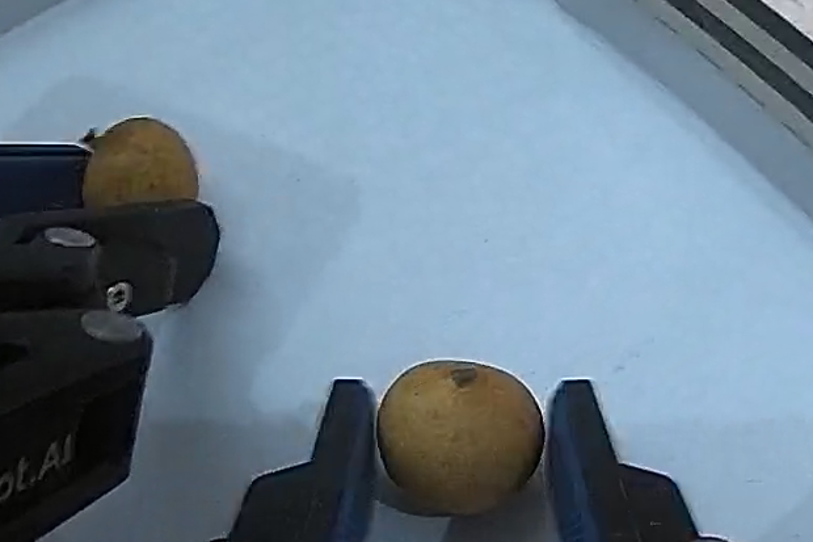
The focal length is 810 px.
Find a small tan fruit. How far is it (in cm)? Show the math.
Pixel: (458, 429)
Edges: (460, 361), (460, 515)
Size in pixels = 515 − 361 = 154 px
Physical size ≈ 2.3 cm
Depth = focal length × physical size / size in pixels = 810 × 2.3 / 154 = 12.1 cm
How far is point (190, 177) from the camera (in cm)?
15.1
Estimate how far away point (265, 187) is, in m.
0.165
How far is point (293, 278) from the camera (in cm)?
15.2
